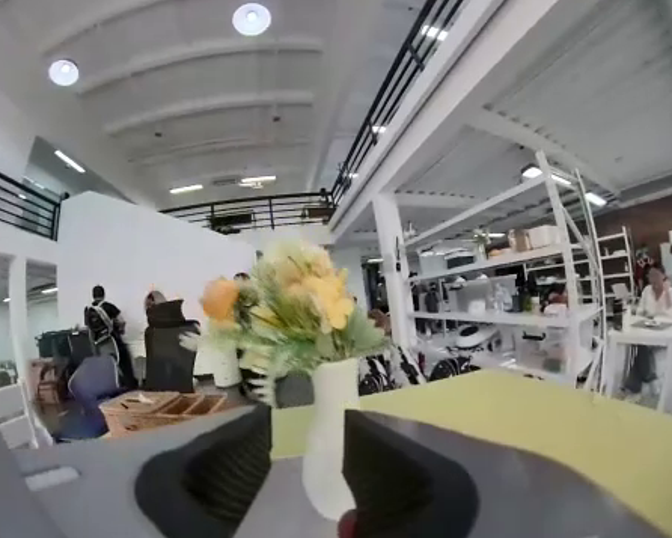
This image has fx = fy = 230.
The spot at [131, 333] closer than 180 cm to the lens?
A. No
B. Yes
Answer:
A.
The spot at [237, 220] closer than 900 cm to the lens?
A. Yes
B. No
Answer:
A.
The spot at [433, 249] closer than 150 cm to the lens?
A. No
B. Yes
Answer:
A.
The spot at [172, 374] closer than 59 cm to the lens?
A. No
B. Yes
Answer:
A.
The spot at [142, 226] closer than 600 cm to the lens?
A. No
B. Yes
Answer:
B.
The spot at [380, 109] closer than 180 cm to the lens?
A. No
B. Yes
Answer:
A.
